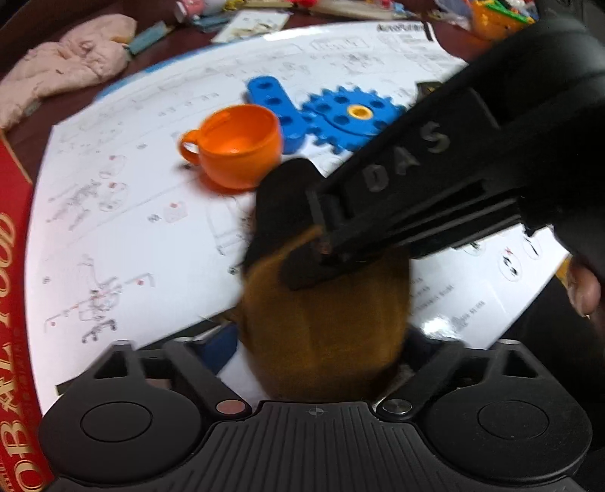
Q: How far away from the viewer does the white instruction sheet near <125, 211> sit? Tell me briefly.
A: 21.2 cm from the camera.
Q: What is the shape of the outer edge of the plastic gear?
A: Round with teeth
Q: How far is the surface at <286, 34> from me, looking through this camera? Tell me briefly.
A: Its depth is about 39.9 cm.
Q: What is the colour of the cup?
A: Orange
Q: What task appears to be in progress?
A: Grasping a brown and black object
Q: In terms of depth, which comes first from the camera: the spot near <324, 325> or the surface at <230, 194>? Tell me briefly.
A: The nearer one is the spot near <324, 325>.
Q: How far off is the blue gear near <353, 119> from whoever took this picture? Tell me briefly.
A: Roughly 26.0 cm.
